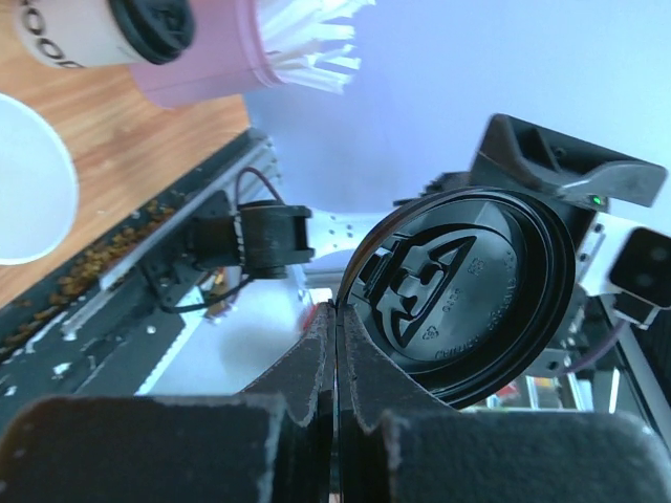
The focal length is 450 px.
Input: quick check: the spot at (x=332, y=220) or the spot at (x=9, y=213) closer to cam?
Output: spot at (x=9, y=213)
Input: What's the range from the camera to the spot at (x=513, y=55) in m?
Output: 0.651
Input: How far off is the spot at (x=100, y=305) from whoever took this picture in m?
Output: 0.426
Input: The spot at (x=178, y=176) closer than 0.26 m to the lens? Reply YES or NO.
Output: NO
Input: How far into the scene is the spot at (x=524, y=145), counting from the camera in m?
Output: 0.236
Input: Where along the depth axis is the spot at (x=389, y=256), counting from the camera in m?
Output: 0.151
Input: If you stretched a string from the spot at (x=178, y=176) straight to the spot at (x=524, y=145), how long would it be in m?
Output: 0.433
